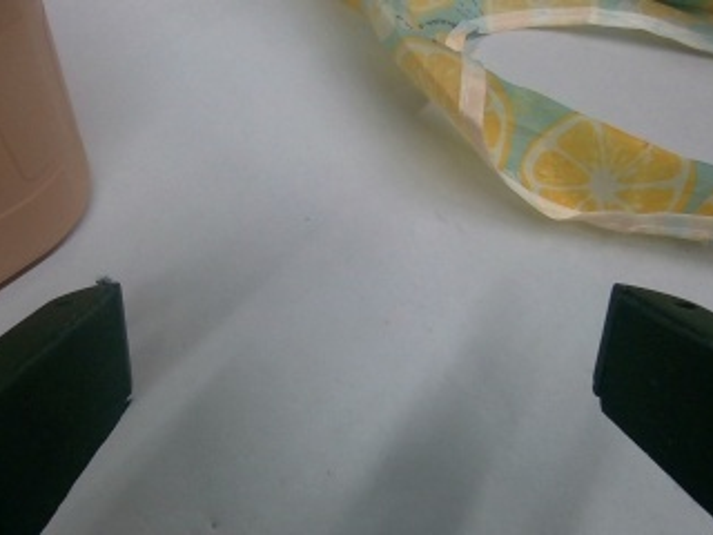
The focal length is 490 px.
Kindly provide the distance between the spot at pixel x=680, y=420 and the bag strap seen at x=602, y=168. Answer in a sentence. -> The spot at pixel x=680, y=420 and the bag strap seen at x=602, y=168 are 11.2 cm apart.
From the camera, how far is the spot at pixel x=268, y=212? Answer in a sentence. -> The scene depth at the spot at pixel x=268, y=212 is 15.1 cm.
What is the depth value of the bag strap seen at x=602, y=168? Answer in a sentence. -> Along the camera's viewing axis, the bag strap seen at x=602, y=168 is 16.5 cm out.
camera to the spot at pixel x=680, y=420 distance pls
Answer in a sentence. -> The scene depth at the spot at pixel x=680, y=420 is 7.3 cm.
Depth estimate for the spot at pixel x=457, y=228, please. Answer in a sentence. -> The z-distance from the camera to the spot at pixel x=457, y=228 is 16.0 cm.
